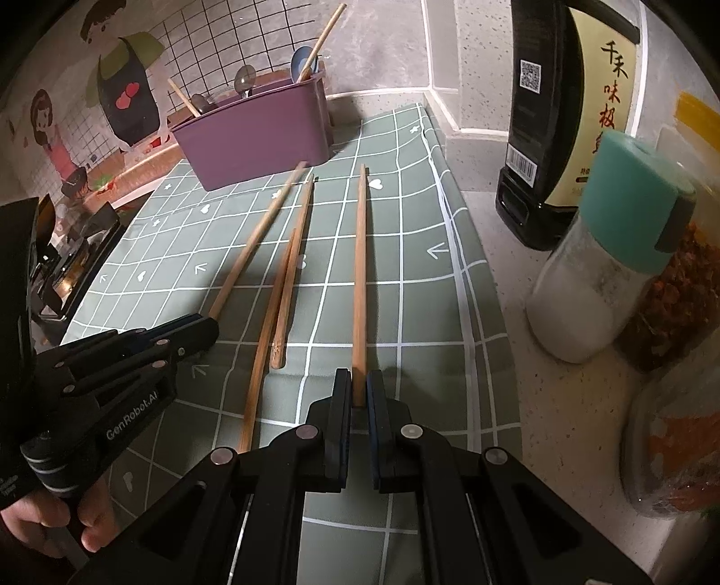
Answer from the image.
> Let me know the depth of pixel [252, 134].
~0.249 metres
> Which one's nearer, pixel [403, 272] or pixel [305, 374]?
Pixel [305, 374]
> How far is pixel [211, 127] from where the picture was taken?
~0.233 metres
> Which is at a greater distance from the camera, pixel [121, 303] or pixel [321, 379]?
Pixel [121, 303]
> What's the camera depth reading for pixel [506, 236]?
~0.187 metres
